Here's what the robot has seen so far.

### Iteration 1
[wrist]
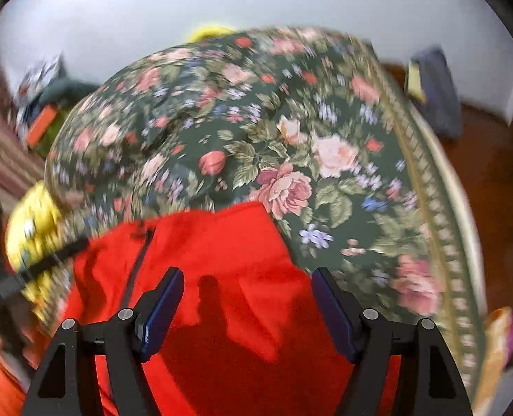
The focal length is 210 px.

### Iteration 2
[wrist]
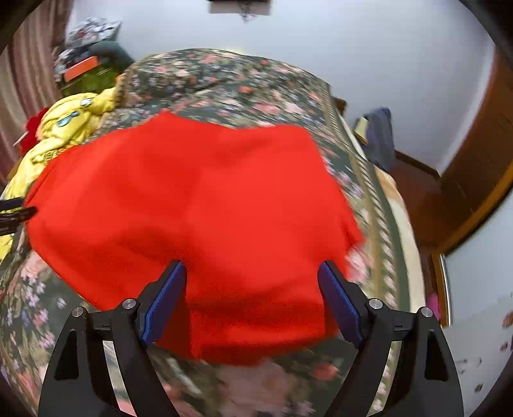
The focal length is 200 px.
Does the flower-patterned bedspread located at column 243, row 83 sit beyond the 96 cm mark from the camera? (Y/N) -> N
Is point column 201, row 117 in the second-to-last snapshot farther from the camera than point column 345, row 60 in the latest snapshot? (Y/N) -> N
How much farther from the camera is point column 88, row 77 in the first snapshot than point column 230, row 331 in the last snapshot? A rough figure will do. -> 82 cm
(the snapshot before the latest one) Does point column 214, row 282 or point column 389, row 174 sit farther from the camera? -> point column 389, row 174
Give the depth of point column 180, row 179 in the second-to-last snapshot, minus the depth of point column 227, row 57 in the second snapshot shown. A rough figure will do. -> -31 cm
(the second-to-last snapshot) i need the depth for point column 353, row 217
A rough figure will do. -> 19 cm
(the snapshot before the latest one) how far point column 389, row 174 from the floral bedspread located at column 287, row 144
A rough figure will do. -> 12 cm
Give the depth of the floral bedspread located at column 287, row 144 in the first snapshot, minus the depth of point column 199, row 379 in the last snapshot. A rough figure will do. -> 13 cm
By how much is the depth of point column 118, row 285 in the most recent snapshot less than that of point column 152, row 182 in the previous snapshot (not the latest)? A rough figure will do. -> 13 cm
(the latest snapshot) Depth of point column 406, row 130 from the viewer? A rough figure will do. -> 117 cm
